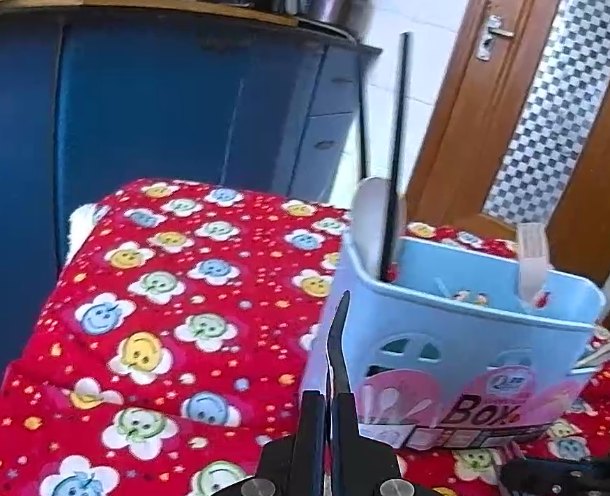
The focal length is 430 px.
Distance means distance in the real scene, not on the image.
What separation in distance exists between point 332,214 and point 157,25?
1.513 ft

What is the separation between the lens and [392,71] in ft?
4.945

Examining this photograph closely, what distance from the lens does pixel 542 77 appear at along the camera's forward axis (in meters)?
1.257

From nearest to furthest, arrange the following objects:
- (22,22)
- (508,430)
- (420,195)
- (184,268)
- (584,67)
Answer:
(508,430) → (184,268) → (22,22) → (584,67) → (420,195)

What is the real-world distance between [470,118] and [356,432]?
1541 millimetres

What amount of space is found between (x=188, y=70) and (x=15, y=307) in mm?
526

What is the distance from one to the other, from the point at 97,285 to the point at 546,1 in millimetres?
1574

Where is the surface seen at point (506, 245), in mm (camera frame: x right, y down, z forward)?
(285, -9, 567)

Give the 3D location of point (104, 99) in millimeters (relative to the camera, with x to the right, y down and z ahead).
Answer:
(-323, -245, 615)

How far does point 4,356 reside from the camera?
23.85 inches

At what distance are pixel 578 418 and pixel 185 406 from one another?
1.068 ft

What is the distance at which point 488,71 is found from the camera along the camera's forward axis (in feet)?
4.386

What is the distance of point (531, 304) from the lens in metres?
0.262

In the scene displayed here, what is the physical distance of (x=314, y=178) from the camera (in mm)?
1567

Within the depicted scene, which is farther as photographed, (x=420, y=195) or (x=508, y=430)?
(x=420, y=195)

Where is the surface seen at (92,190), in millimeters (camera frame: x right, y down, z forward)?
(-367, -105, 678)

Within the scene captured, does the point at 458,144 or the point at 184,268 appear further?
the point at 458,144

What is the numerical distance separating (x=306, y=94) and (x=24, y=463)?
120.2 centimetres

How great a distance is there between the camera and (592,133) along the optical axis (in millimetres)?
1234

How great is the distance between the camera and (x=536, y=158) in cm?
136.8

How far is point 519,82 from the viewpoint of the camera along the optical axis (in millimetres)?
1301

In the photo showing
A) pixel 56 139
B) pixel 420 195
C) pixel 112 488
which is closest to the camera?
pixel 112 488

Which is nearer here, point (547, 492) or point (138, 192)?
point (547, 492)
